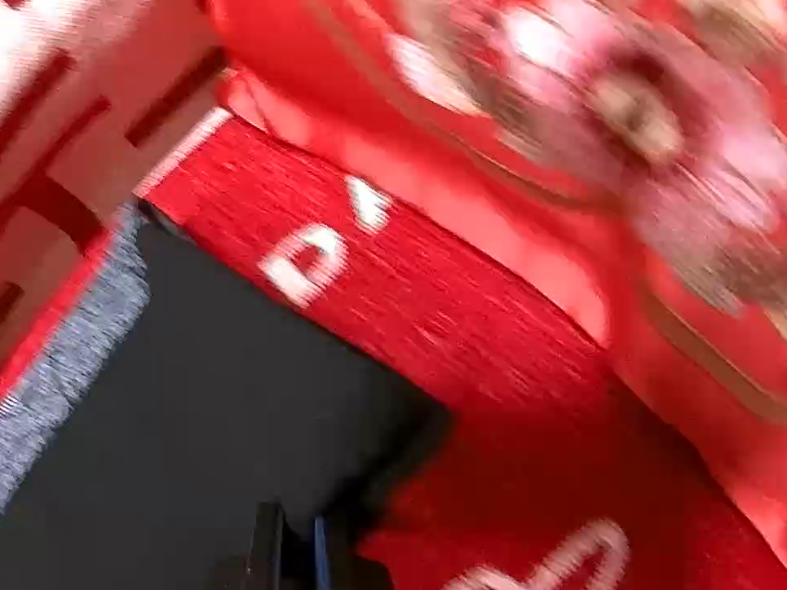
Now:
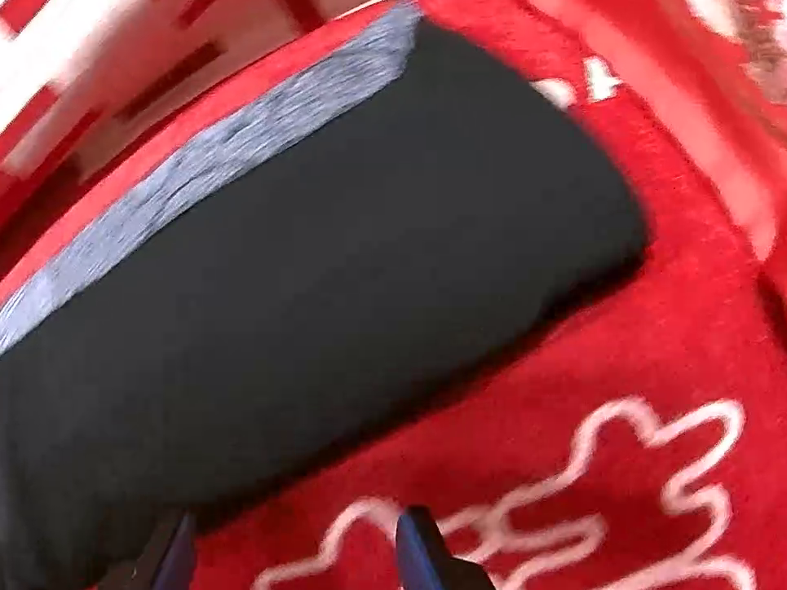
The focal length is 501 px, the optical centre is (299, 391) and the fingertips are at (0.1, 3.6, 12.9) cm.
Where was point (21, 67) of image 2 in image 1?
out of view
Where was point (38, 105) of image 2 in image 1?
out of view
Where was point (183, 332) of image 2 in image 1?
out of view
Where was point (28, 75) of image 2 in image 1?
out of view
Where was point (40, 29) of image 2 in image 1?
out of view
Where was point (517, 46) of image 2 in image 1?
[278, 195]
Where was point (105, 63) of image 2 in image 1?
out of view
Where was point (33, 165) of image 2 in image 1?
out of view
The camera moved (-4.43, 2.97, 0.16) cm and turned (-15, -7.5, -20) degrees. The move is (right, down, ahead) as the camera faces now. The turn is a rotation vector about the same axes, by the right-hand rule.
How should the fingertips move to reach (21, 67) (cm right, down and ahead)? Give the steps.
Match in image 1: out of view, so can't triangulate
Depth ≈ 18.1 cm
Right of the camera ≈ -13.8 cm
Down from the camera ≈ -16.2 cm
From the fingertips = (right, down, depth) - fingertips = (-13.8, -16.2, 18.1) - (0.1, 3.6, 12.9) = (-13.9, -19.8, 5.2) cm
Between the fingers? no
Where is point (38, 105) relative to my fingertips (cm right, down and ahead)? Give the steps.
Match in image 1: out of view, so can't triangulate
Depth ≈ 20.2 cm
Right of the camera ≈ -13.5 cm
Down from the camera ≈ -14.8 cm
From the fingertips = (right, down, depth) - fingertips = (-13.5, -14.8, 20.2) - (0.1, 3.6, 12.9) = (-13.6, -18.4, 7.3) cm
Between the fingers? no
